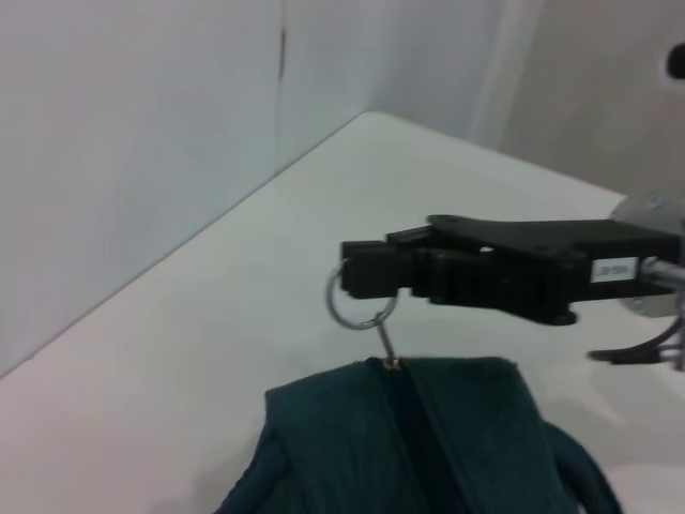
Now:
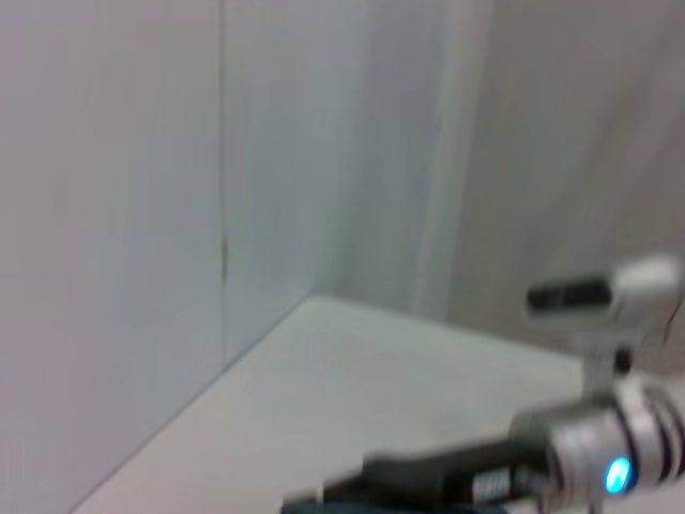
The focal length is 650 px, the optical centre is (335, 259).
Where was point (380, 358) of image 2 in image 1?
[437, 185]
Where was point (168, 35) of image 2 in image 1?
out of view
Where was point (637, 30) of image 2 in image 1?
out of view
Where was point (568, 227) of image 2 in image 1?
[654, 69]
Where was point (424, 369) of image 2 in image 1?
[483, 203]
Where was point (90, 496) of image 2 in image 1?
[132, 286]
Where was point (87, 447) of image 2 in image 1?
[130, 237]
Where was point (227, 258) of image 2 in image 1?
[286, 53]
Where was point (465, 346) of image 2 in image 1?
[529, 183]
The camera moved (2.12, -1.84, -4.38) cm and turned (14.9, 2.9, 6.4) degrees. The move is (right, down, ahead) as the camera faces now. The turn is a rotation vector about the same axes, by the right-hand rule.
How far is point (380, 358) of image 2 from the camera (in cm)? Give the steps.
In image 1: (437, 185)
Lens distortion: small
Corrected for the turn = (437, 185) rotated by (-14.9, -2.9, -6.4) degrees = (404, 346)
Parallax in x = 404 - 380 = 24 px
Pixels from centre = 404 - 335 = 69 px
Depth = (focal length · move right - pixels from centre · move ahead) / parallax = (650 · 2.12 - 69 · (-4.38)) / 24 = (1378 - (-302.22)) / 24 = 1680.22 / 24 = 70.0 cm
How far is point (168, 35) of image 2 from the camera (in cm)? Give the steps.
In image 1: out of view, so can't triangulate
Depth by eye ≈ 45.4 cm
